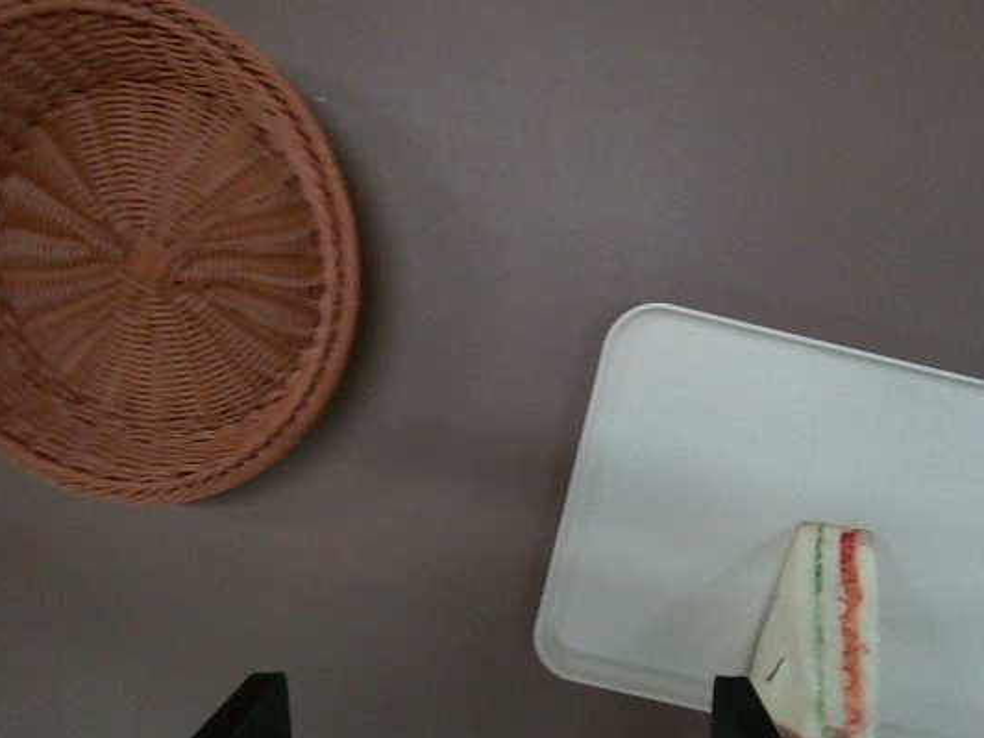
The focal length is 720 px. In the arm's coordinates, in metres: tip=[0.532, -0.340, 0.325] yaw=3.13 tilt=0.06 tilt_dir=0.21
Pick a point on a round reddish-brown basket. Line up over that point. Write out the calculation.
Round reddish-brown basket: at (161, 239)
Spot straight below the gripper: (567, 445)
Offset right in the picture ~ -0.255 m
Offset up in the picture ~ 0.135 m
Picture right, in the arm's axes = (cos(yaw), sin(yaw)) = (cos(3.13), sin(3.13)) = (-1.000, 0.012)
Picture up, in the arm's axes = (-sin(yaw), cos(yaw)) = (-0.012, -1.000)
Move = offset right * picture right + offset up * picture up = -0.255 * (-1.000, 0.012) + 0.135 * (-0.012, -1.000) = (0.253, -0.138) m
Goal = tip + move = (0.532, -0.340) + (0.253, -0.138) = (0.785, -0.478) m
Distance to move = sqrt(0.253**2 + (-0.138)**2) = 0.288 m
Lined up before moving (within 0.02 m)? 0.288 >= 0.02, so no
